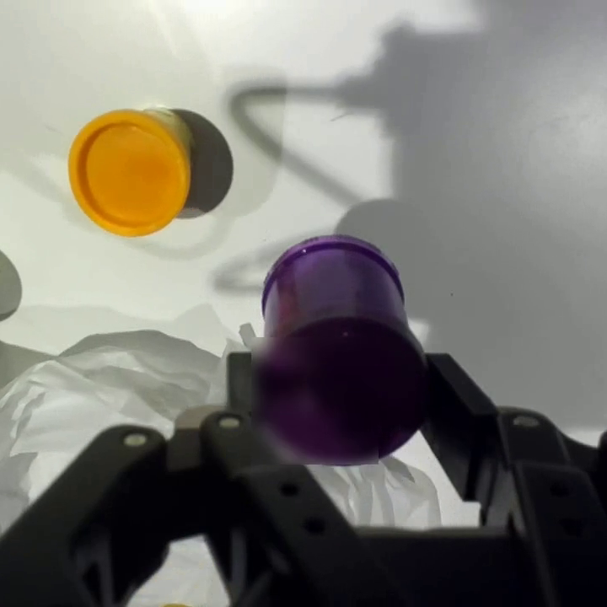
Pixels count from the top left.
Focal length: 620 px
| breadth of the purple cup | 3.7 cm. |
